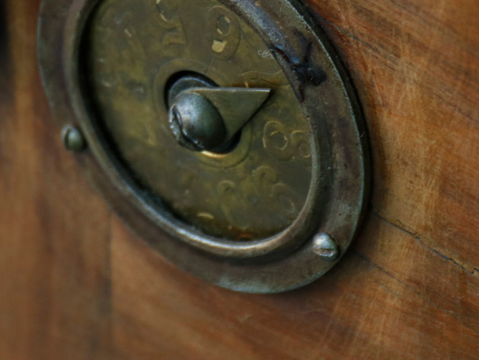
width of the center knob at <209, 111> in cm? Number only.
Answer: 1.7
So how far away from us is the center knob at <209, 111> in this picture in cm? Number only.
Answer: 39.0
